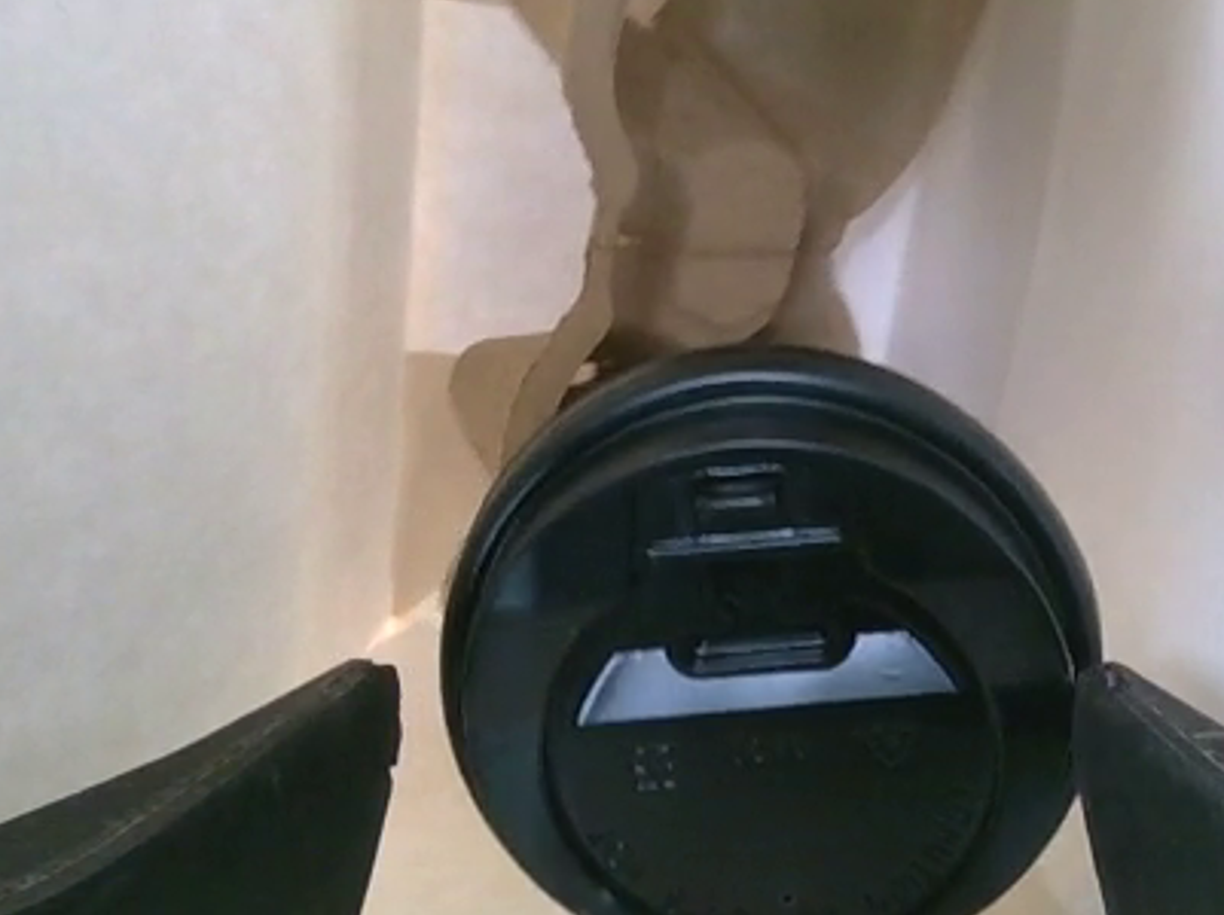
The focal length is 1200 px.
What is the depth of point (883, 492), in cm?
13.5
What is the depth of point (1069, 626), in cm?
14.4
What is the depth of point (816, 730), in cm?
14.2
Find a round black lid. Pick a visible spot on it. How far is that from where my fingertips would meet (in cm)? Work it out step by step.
Where the fingertips would meet: pixel (732, 696), depth: about 14.9 cm
Round black lid: pixel (773, 703), depth: about 14.1 cm
Ahead = object depth - fingertip depth = 14.1 - 14.9 = -0.8 cm
Right of the fingertips: about 0.5 cm
Down from the fingertips: about 0.0 cm
Distance = sqrt(ahead^2 + right^2 + down^2) = sqrt((-0.8)^2 + 0.5^2 + 0.0^2) = 0.9 cm
